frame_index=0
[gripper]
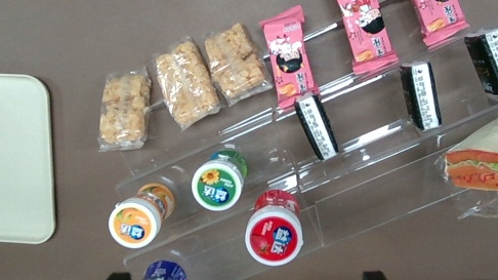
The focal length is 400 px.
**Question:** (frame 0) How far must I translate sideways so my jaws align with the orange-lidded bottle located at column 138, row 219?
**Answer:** Left 5.7 inches

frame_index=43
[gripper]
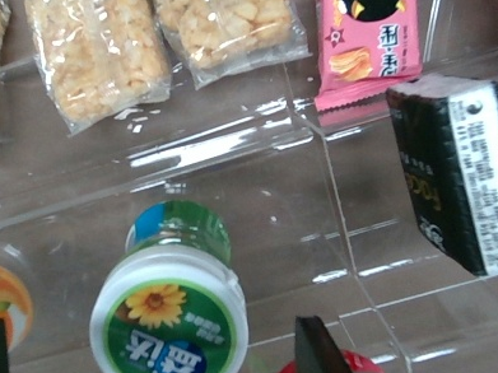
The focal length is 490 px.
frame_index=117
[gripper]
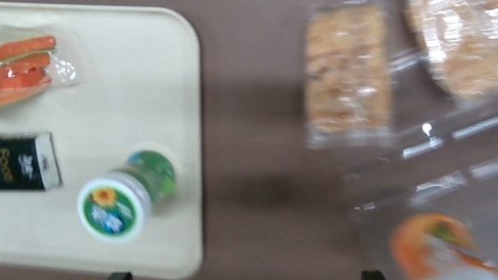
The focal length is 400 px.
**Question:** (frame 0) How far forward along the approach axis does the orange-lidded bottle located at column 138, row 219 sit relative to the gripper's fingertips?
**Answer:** Approx. 10.9 inches

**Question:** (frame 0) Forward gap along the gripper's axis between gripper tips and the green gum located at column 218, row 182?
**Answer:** Approx. 10.8 inches

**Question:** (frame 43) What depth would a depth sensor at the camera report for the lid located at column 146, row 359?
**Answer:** Approx. 6.6 inches

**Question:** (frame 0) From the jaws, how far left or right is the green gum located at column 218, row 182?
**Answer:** Left 2.1 inches

